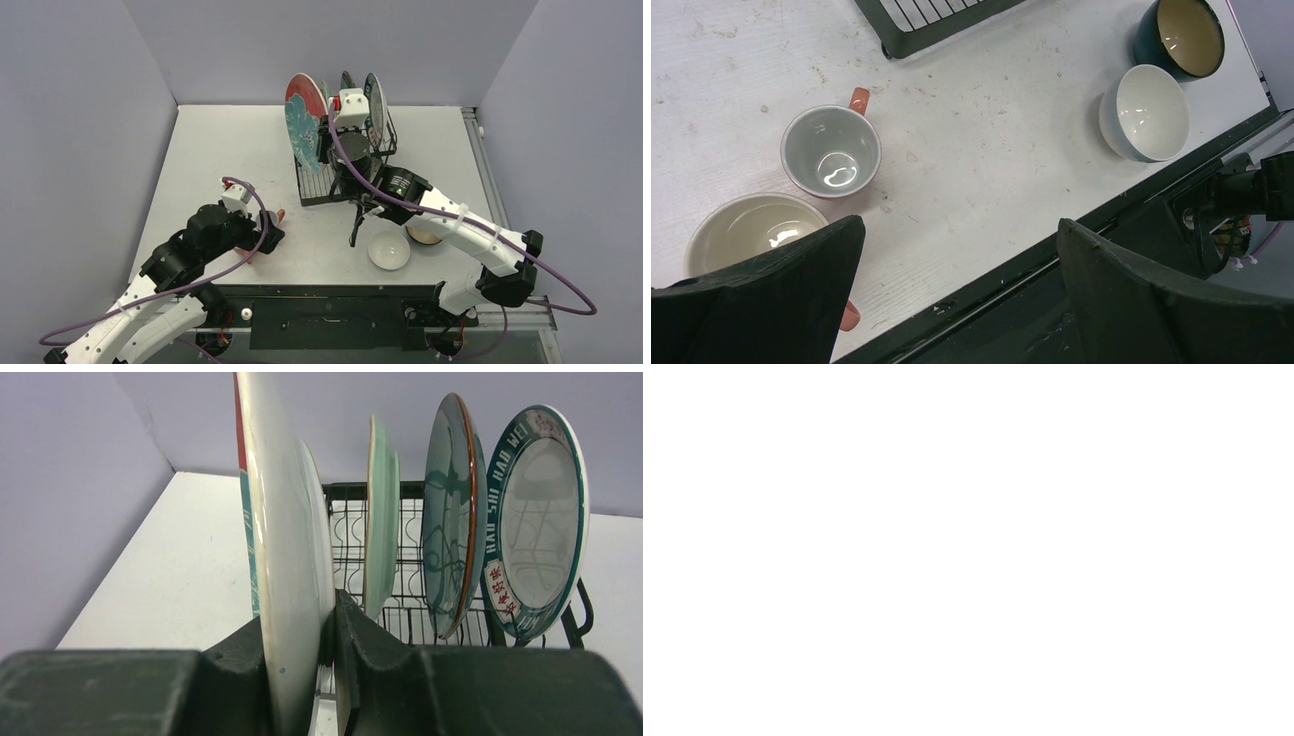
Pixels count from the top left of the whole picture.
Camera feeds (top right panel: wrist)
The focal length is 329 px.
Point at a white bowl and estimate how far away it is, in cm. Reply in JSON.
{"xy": [1147, 112], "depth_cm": 42.4}
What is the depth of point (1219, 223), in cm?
48.6
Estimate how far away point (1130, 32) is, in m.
0.480
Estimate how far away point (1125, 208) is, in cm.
44.1
